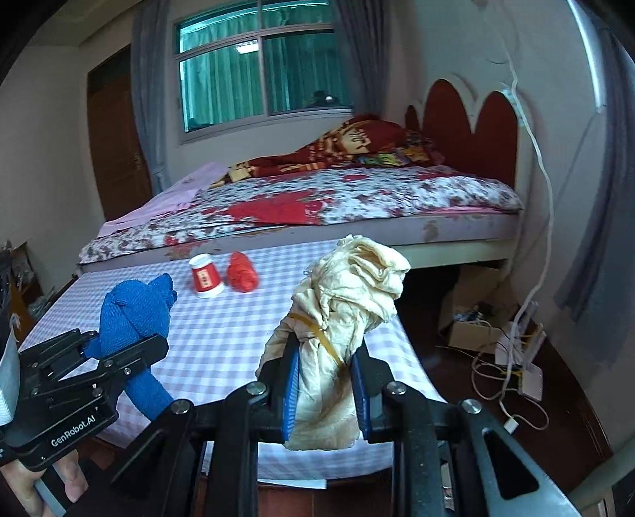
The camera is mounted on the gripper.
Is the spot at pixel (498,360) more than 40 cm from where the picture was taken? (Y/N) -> Y
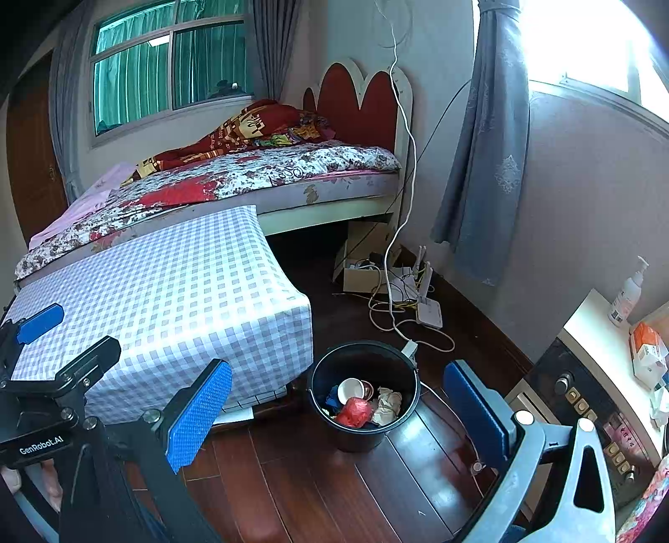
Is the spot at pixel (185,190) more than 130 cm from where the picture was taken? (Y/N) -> N
